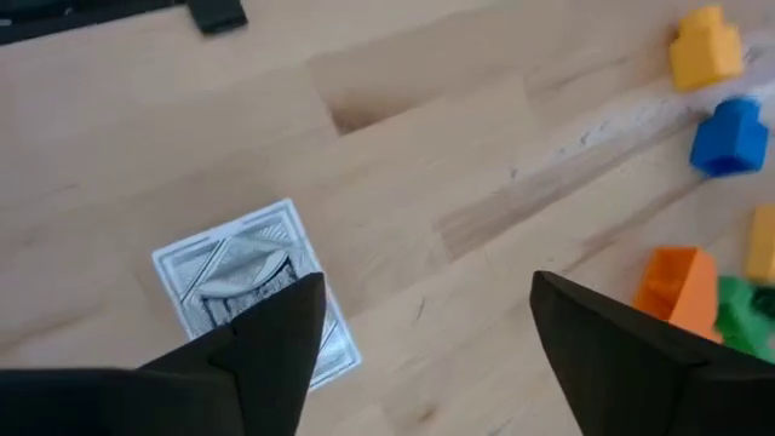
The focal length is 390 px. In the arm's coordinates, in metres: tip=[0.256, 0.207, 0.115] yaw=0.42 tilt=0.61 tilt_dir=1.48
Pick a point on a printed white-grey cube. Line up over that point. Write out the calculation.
Printed white-grey cube: pixel (247, 291)
Spot straight below the gripper: (342, 284)
Gap right in the picture ≈ -0.048 m
Gap up in the picture ≈ -0.004 m
Picture right, in the arm's axes = (cos(yaw), sin(yaw)) = (cos(0.42), sin(0.42)) = (0.913, 0.408)
Picture up, in the arm's axes = (-sin(yaw), cos(yaw)) = (-0.408, 0.913)
Move = gap right × picture right + gap up × picture up = -0.048 × (0.913, 0.408) + (-0.004) × (-0.408, 0.913) = (-0.042, -0.023) m
Goal = tip + move = (0.256, 0.207) + (-0.042, -0.023) = (0.214, 0.184) m
Length of the move = √((-0.042)² + (-0.023)²) = 0.048 m
Lined up already (within 0.02 m)? 0.048 ≥ 0.02, so no
